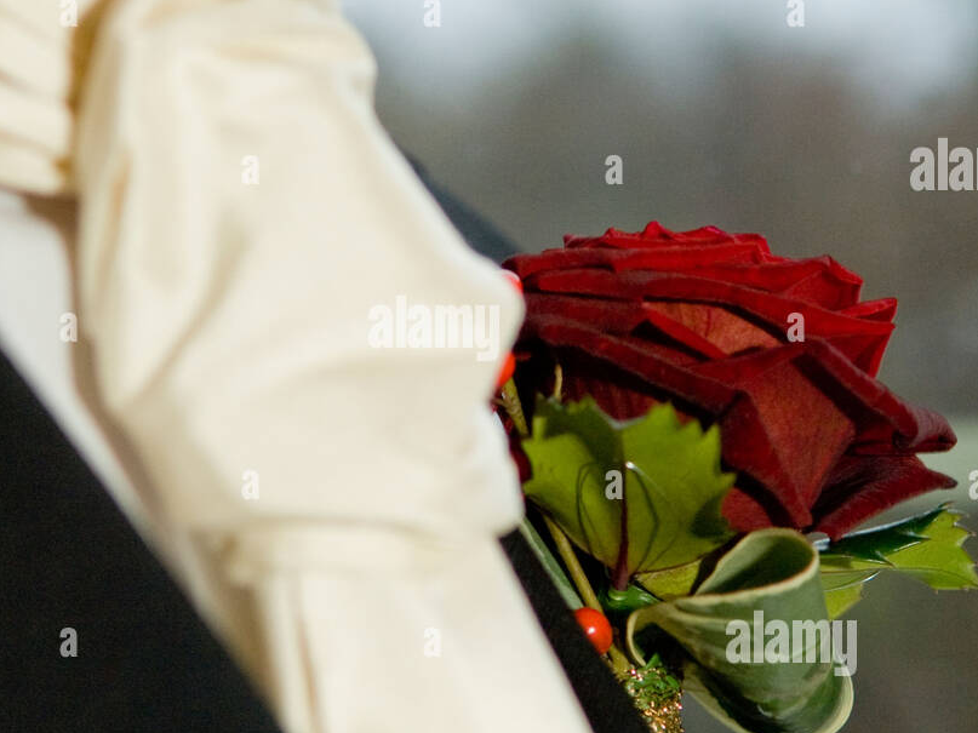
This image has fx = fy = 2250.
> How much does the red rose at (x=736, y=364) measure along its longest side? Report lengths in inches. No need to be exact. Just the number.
2
